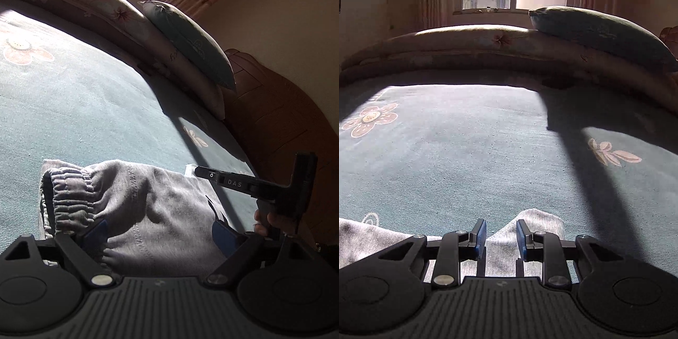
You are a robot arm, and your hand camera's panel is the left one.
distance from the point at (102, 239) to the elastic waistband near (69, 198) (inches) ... 1.4
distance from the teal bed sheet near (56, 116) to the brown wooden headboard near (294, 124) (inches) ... 52.0
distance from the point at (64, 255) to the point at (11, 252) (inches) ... 1.1
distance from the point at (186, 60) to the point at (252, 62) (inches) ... 36.9
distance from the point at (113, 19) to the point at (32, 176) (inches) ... 31.0
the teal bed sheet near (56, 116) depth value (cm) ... 21.8
